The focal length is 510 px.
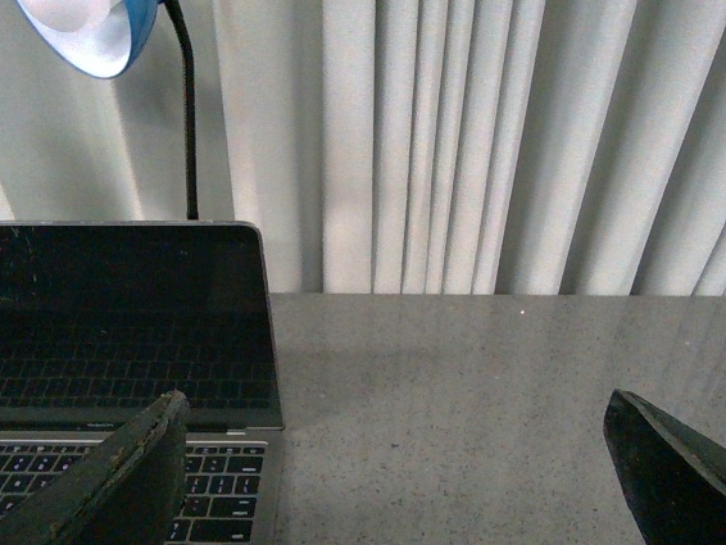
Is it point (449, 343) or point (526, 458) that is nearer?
point (526, 458)

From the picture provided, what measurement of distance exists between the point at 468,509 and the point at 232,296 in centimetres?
22.9

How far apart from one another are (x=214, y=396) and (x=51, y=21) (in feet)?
0.969

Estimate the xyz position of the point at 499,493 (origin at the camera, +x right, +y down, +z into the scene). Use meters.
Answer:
(0.103, 0.166, 0.381)

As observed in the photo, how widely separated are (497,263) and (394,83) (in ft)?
0.824

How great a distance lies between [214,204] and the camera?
594 mm

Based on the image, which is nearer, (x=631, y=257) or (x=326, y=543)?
(x=326, y=543)

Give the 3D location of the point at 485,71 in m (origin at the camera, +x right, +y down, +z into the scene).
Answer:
(0.115, -0.190, 0.490)

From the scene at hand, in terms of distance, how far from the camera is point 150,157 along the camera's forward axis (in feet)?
1.785

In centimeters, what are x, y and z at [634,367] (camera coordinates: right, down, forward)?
(27.4, 9.6, 52.0)

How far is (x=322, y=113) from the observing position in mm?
538

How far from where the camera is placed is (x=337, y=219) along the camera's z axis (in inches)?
23.09

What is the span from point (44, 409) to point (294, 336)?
0.796ft

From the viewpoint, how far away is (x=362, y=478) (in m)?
0.389

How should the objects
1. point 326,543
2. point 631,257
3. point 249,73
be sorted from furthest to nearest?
point 631,257 → point 249,73 → point 326,543

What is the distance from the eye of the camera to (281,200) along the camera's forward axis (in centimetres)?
57.6

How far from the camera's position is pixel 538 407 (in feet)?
1.523

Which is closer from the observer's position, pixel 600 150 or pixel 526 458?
pixel 526 458

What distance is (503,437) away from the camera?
1.413 ft

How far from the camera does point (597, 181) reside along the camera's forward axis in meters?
0.600

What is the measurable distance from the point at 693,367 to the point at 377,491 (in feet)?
1.185

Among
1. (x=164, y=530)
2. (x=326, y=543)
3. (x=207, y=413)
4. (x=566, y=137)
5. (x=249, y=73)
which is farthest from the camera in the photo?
(x=566, y=137)

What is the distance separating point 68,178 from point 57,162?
0.90 inches
